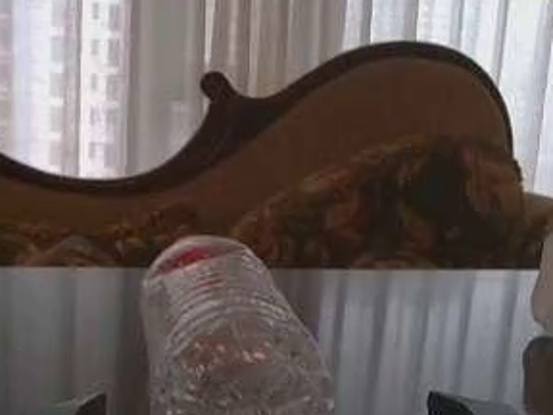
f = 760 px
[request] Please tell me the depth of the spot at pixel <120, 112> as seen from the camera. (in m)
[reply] About 2.291 m.
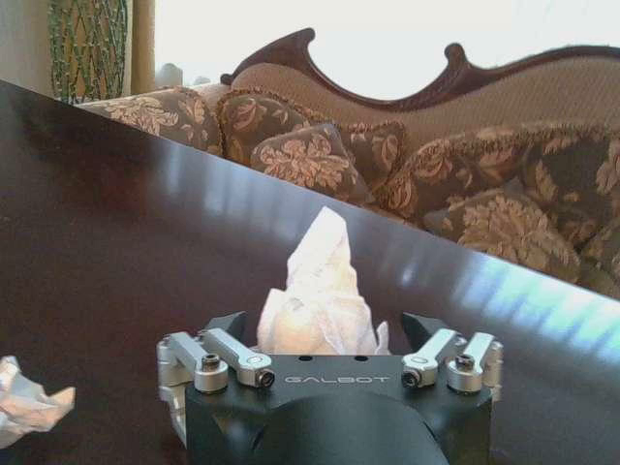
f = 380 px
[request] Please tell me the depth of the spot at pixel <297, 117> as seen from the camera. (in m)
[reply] About 1.379 m.
